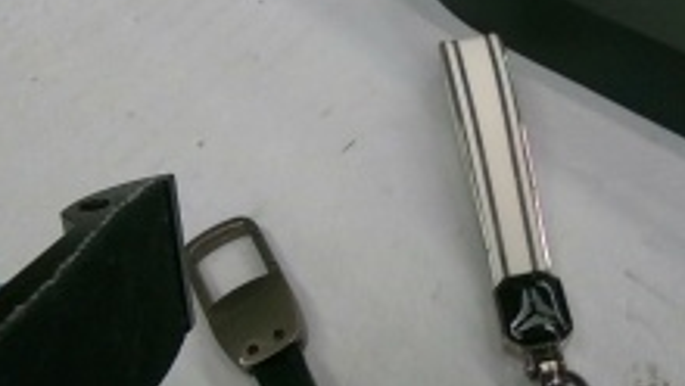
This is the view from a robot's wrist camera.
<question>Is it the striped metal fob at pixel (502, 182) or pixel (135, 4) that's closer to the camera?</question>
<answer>The striped metal fob at pixel (502, 182)</answer>
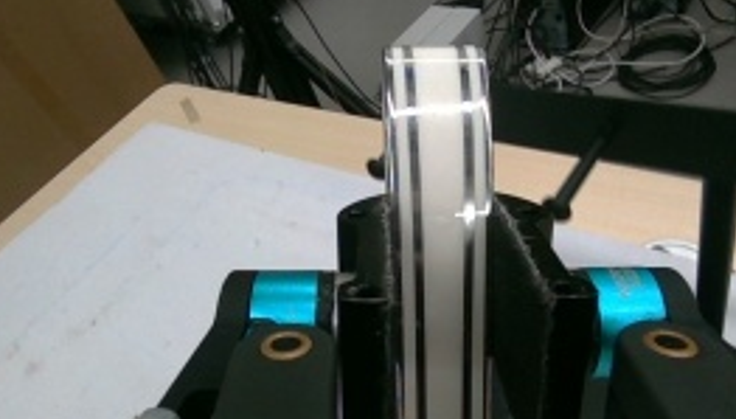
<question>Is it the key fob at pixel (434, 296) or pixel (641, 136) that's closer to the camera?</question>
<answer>The key fob at pixel (434, 296)</answer>
